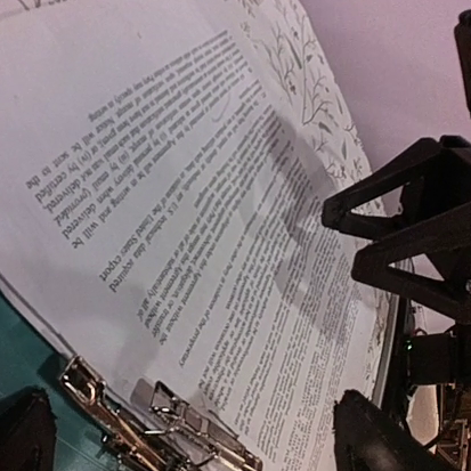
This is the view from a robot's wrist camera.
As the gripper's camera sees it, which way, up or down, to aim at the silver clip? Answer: Should be down.
